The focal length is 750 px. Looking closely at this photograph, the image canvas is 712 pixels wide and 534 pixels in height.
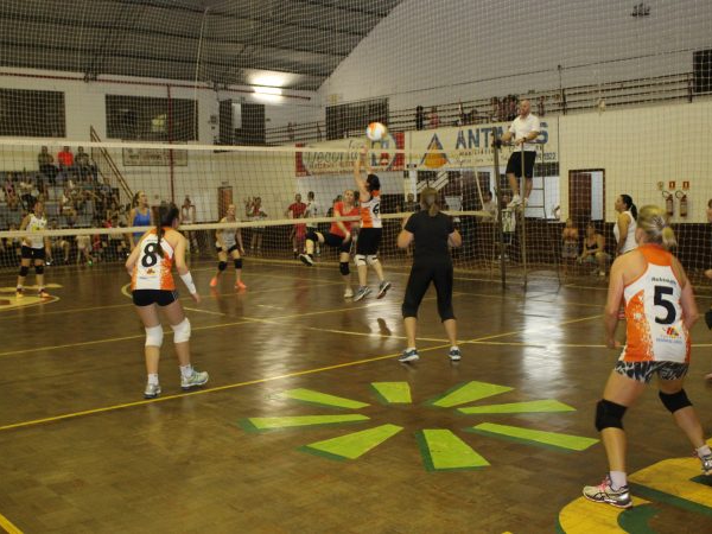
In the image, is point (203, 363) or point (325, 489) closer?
point (325, 489)

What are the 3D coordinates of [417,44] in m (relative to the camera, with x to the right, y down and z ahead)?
(2.28, -8.33, 27.99)

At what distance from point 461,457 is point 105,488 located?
8.03 ft

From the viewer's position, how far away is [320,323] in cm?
1152

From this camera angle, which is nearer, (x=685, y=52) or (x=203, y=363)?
(x=203, y=363)

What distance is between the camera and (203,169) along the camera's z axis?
32091 mm

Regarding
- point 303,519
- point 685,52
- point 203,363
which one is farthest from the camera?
point 685,52

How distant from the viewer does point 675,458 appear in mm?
5253

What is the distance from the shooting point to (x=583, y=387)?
7.28m

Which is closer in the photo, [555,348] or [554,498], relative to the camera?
[554,498]

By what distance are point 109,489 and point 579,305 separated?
970 cm

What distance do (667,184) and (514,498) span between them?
1585 centimetres

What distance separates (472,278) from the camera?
17456mm

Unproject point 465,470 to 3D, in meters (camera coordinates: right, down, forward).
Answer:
(0.74, 1.38, 5.07)

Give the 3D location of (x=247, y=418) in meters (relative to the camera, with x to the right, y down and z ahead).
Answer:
(-0.94, 1.31, 6.43)

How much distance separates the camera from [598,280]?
54.7 feet

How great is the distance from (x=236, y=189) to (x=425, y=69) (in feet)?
31.3

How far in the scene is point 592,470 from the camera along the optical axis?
16.6ft

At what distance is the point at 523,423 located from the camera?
243 inches

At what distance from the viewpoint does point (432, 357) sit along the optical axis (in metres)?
8.80

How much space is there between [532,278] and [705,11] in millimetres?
9409

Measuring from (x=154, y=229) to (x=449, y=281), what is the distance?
3.26 metres

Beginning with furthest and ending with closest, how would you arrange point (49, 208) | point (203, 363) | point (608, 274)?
point (49, 208) → point (608, 274) → point (203, 363)
